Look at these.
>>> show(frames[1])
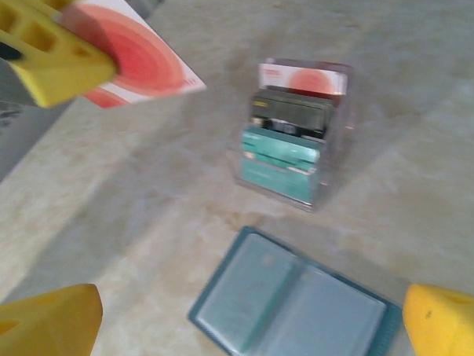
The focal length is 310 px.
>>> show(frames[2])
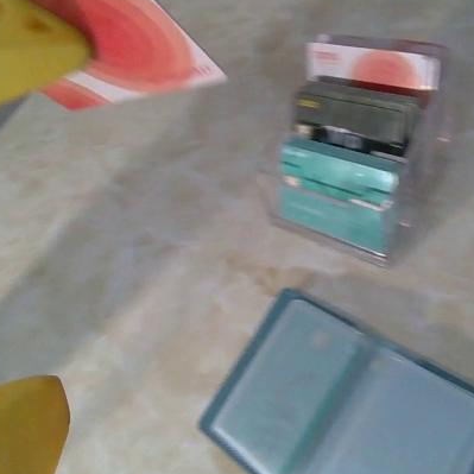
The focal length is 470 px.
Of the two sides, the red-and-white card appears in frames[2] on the left.
